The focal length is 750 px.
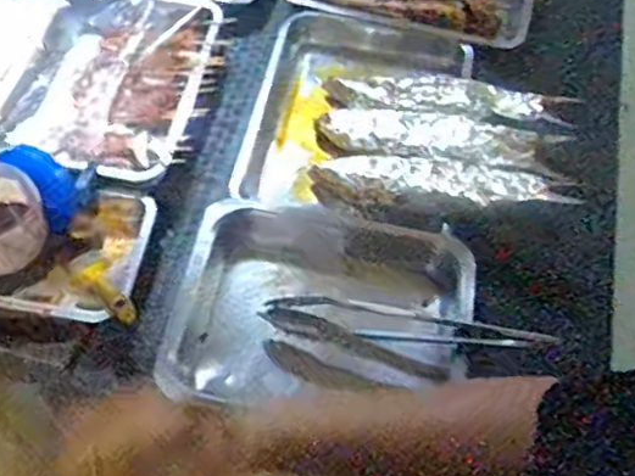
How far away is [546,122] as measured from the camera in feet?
3.320

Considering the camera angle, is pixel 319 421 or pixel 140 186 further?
pixel 140 186

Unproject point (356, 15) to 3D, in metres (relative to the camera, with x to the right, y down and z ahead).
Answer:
(0.062, -0.355, 1.179)

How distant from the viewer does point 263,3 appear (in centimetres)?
116.5

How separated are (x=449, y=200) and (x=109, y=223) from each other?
43.4 centimetres

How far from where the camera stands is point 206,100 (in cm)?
105.3

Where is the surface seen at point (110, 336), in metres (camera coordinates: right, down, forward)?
(-0.245, 0.117, 0.883)

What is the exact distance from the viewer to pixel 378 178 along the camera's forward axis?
969mm

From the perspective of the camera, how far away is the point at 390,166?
975 millimetres

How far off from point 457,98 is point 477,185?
15.9cm

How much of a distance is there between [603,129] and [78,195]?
706 mm

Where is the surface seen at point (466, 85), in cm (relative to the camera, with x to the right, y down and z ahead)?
(20.7, -21.2, 104.4)

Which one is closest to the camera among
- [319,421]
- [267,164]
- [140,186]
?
[319,421]

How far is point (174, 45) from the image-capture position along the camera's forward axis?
109.3 cm

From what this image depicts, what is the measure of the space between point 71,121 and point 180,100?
5.95 inches

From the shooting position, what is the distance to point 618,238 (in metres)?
0.903

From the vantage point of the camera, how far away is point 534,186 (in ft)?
3.046

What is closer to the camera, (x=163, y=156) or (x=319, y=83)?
(x=163, y=156)

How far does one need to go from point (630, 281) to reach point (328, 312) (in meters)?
0.353

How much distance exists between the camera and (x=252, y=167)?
3.522 feet

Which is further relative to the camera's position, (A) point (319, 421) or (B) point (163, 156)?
(B) point (163, 156)

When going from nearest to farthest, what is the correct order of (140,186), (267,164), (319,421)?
(319,421)
(140,186)
(267,164)

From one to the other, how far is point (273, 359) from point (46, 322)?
26.9 centimetres
